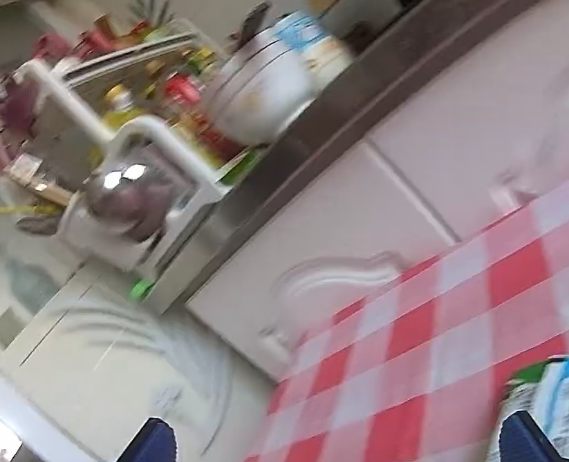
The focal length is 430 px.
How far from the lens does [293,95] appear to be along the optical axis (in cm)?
44.6

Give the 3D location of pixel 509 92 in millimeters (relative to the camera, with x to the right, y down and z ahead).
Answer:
(190, -130, 320)

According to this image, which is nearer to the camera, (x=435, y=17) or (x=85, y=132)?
(x=435, y=17)

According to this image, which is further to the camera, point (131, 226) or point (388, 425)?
point (131, 226)

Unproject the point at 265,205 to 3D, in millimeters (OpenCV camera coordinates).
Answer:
(-21, -28, 467)

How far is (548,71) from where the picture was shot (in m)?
0.294

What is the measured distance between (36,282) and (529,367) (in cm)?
69.3

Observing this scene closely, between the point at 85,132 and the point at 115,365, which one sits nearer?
the point at 85,132

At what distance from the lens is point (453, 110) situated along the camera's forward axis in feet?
1.150

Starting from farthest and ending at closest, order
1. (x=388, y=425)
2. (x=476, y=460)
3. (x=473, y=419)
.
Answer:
1. (x=388, y=425)
2. (x=473, y=419)
3. (x=476, y=460)

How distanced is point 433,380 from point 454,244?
18.2 cm

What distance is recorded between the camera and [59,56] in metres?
0.548

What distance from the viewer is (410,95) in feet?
1.182

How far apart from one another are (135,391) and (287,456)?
360 millimetres

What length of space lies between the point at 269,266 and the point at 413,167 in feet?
0.758

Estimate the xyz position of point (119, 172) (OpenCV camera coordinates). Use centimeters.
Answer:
(-20.1, -7.7, 49.0)

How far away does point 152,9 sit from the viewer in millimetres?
959

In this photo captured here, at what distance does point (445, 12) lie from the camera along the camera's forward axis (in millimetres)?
287

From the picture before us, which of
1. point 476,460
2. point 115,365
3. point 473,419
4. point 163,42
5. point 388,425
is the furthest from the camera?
point 163,42

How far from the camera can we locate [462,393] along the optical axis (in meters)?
0.247

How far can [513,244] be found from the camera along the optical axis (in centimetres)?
32.4

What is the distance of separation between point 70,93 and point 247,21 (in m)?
0.295

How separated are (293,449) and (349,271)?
21.8 cm
